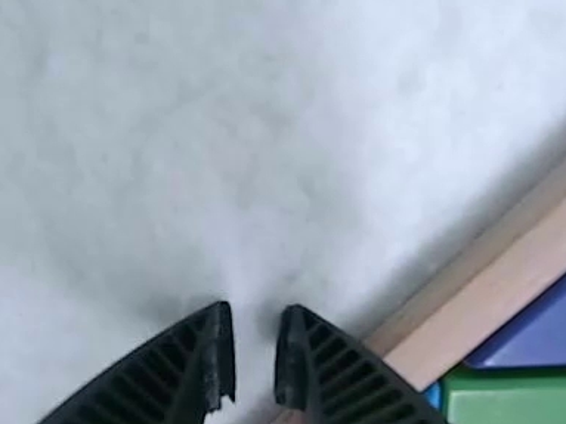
the spot at pixel (x=503, y=56) z distance from camera:
11.9 centimetres
distance camera to the spot at pixel (x=312, y=287):
13.2 centimetres
the spot at pixel (x=312, y=287) → the spot at pixel (x=322, y=144) length:
2.9 centimetres
the spot at pixel (x=322, y=144) z distance from camera:
12.2 centimetres
depth at the spot at pixel (x=395, y=49):
11.7 centimetres
camera range to the spot at pixel (x=28, y=207):
12.3 centimetres
